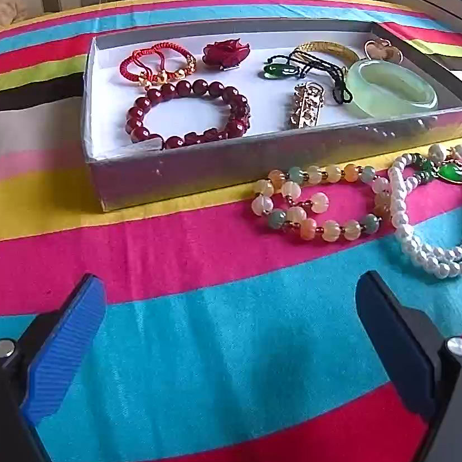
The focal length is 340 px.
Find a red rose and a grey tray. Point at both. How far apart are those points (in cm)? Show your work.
Red rose: pixel (227, 52), depth ~ 25.7 cm
Grey tray: pixel (288, 154), depth ~ 17.5 cm
Offset in the image plane ~ 9.5 cm
Depth offset = 25.7 - 17.5 = 8.2 cm
Distance = sqrt(offset in the image plane**2 + depth offset**2) = sqrt(9.5**2 + 8.2**2) = 12.5 cm
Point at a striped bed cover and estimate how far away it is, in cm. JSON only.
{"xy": [177, 354], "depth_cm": 11.7}
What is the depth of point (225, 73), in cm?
26.5
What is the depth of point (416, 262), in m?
0.15
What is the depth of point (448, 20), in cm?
52.4
